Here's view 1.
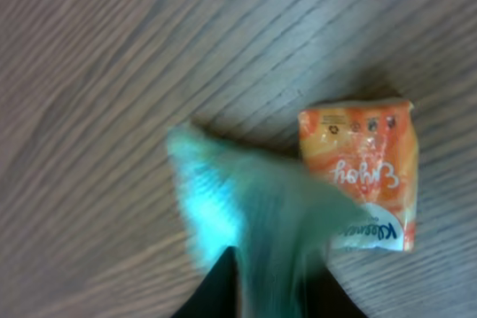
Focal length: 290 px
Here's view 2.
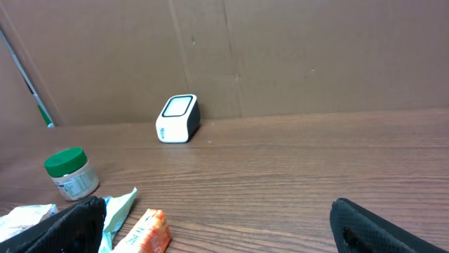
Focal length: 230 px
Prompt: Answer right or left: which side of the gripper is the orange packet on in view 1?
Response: right

